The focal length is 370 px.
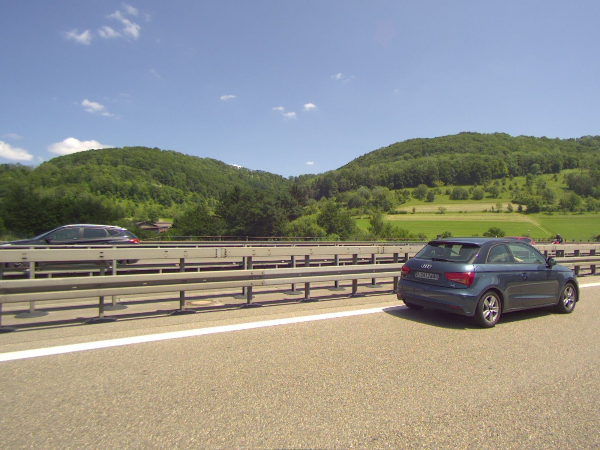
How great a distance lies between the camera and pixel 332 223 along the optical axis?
239 feet

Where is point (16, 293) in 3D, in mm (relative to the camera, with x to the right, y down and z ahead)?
(-3968, 919, 5166)

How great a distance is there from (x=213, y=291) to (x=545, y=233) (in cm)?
5715

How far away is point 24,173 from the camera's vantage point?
581 inches

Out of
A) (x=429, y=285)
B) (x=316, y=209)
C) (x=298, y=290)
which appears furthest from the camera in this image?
(x=316, y=209)

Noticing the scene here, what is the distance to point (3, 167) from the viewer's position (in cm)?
1430

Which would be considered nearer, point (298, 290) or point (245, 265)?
point (245, 265)

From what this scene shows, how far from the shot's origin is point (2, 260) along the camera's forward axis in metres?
5.33

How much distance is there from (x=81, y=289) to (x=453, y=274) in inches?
224

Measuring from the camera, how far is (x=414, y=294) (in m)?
5.88

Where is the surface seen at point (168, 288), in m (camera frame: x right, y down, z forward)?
(-2.23, 1.03, 6.24)

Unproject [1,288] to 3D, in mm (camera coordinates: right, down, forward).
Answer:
(-4169, 854, 5158)

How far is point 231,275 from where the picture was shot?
6.88 metres

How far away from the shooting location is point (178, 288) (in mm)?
6381

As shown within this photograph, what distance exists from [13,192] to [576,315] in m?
18.2

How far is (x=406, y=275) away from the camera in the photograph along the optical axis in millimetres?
6087

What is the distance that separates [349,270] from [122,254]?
15.2ft

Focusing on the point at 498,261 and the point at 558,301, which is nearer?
the point at 498,261

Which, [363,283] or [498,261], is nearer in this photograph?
[498,261]

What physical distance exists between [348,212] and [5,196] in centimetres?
6512

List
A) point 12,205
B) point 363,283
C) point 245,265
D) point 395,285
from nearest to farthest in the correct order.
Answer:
point 395,285 → point 245,265 → point 363,283 → point 12,205

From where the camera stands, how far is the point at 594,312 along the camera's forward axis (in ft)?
22.8

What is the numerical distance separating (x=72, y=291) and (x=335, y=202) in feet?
229
